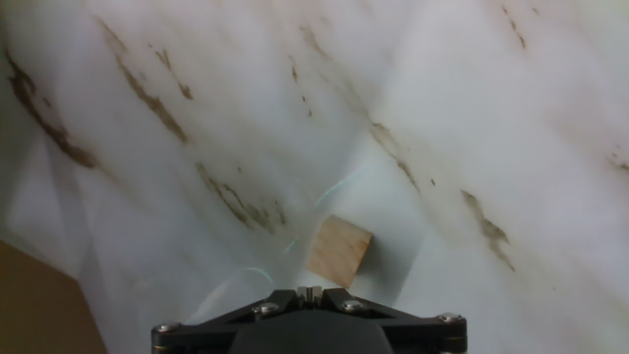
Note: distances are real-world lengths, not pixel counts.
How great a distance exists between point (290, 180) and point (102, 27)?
0.170 meters

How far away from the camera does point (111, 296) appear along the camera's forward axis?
327 millimetres

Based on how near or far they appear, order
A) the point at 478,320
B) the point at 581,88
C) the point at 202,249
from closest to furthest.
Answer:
the point at 581,88, the point at 478,320, the point at 202,249

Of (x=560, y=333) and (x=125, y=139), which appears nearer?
(x=560, y=333)

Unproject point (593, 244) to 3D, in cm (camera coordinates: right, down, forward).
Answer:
(16.2, 4.2, 26.3)

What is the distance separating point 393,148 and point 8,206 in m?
0.291

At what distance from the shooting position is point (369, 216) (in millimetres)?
287

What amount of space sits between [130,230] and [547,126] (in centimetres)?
28.5

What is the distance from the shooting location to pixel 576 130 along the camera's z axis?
260mm

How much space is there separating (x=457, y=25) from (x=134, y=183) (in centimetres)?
24.0

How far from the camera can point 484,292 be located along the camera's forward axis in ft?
0.907

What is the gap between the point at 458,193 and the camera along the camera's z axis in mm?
275

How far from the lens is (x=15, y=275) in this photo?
0.931 ft

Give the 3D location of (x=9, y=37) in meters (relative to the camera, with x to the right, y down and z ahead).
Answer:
(-0.226, -0.099, 0.325)

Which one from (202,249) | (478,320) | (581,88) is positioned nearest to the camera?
(581,88)

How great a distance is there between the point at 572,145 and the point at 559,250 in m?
0.063

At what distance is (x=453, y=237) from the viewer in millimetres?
277

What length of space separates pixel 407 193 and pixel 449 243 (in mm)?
41

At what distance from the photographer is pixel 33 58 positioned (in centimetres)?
32.3

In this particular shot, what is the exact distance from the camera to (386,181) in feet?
0.928

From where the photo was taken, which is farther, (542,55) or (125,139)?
(125,139)

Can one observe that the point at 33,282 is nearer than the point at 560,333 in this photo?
No

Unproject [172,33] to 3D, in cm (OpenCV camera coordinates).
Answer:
(-9.8, -9.4, 30.2)
